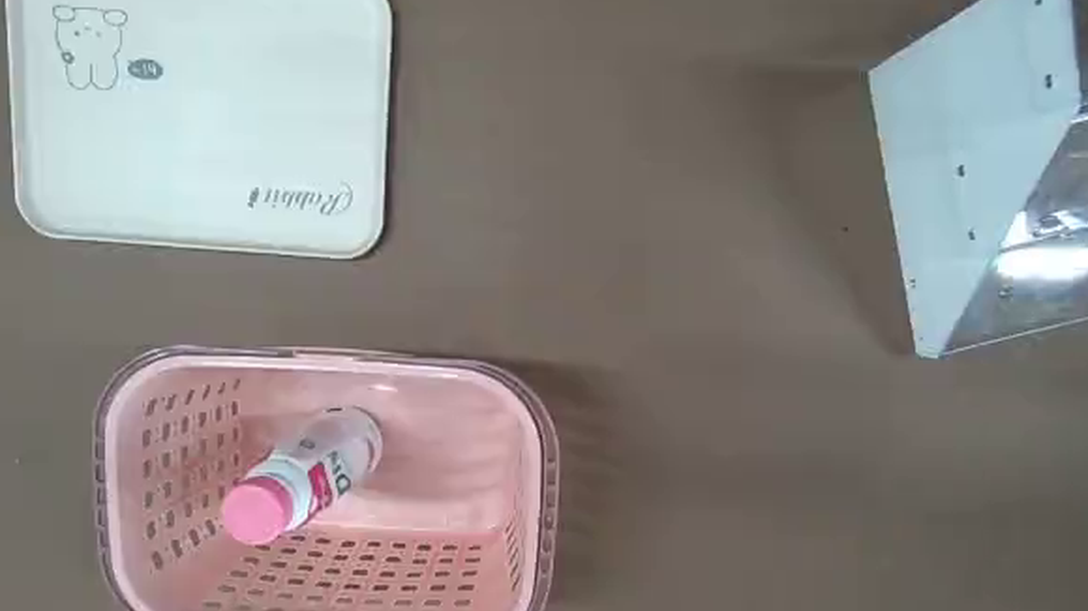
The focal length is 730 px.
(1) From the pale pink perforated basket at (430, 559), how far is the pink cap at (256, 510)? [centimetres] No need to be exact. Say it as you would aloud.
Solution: twenty centimetres
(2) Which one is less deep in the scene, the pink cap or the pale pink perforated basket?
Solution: the pink cap
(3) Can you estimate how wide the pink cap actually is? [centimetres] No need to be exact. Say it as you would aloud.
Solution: four centimetres
